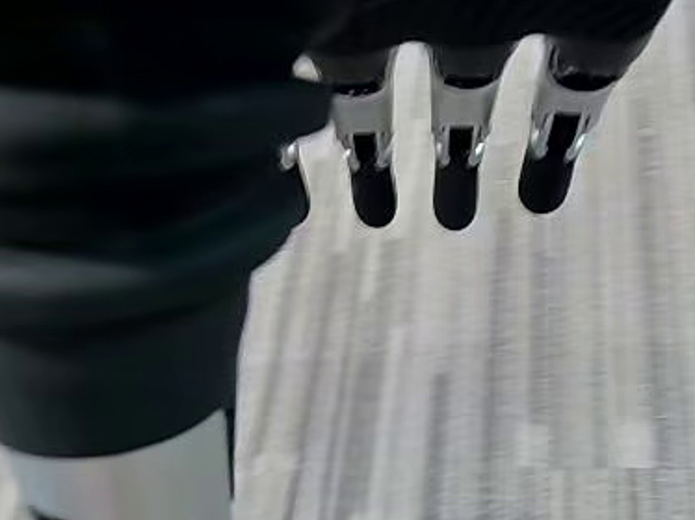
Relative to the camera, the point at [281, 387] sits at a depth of 81.3 centimeters.
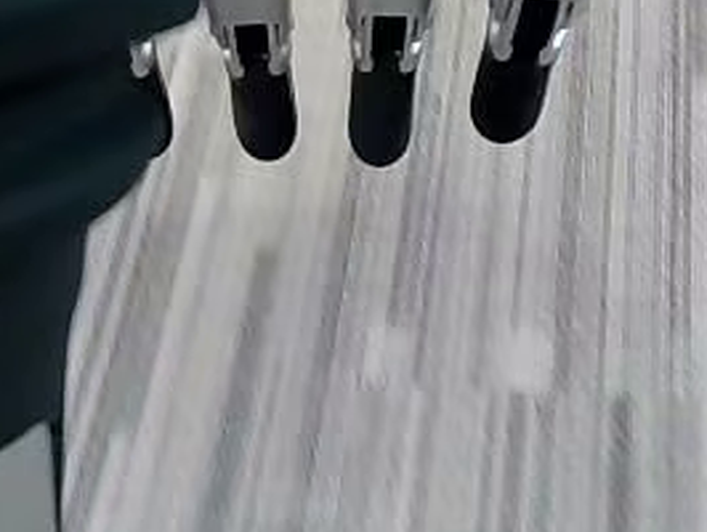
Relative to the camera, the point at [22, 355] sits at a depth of 6.7 centimeters.
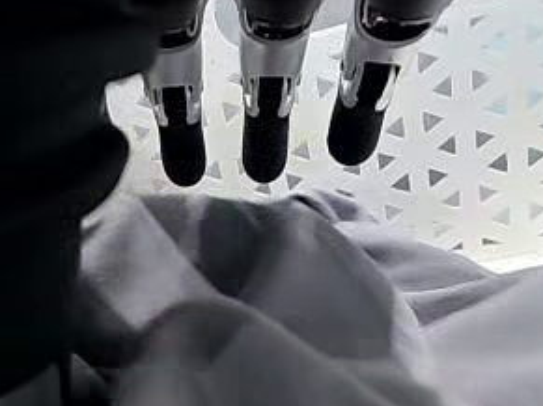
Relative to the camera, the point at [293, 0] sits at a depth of 13.5 centimeters.
